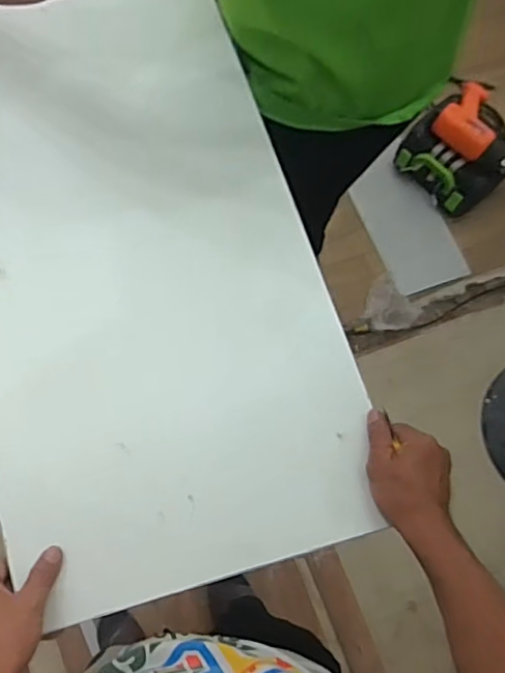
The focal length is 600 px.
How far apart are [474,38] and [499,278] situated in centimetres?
81.2

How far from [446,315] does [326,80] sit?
1.135 metres

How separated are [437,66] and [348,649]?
44.86 inches

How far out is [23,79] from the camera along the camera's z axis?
0.717 meters

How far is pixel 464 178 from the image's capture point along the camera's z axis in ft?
5.891

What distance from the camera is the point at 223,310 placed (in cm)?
66.2

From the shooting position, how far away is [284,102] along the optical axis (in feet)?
2.745

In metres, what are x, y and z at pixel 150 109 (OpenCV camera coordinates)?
(-0.124, -0.254, 0.753)

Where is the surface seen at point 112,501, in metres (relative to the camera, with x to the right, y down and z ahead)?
(-0.132, 0.156, 0.538)

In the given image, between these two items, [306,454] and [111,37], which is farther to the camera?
[111,37]

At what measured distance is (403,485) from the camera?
22.17 inches

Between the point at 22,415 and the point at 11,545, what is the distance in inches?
4.94

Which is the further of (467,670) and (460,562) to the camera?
(460,562)

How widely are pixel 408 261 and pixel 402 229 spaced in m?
0.092

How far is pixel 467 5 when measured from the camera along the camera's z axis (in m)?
0.786

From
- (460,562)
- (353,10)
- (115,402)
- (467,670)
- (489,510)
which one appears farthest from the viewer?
(489,510)

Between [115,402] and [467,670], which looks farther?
[115,402]

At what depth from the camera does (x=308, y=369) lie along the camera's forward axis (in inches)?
25.71

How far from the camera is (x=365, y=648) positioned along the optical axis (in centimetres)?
131.8

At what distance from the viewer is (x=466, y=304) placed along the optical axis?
1.818m

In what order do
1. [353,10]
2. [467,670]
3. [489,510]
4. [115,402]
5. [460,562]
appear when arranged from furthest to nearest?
[489,510] → [353,10] → [115,402] → [460,562] → [467,670]

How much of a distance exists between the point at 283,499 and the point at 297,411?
0.095 metres

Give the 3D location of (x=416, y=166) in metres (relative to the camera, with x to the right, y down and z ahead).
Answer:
(0.429, -0.436, 1.851)
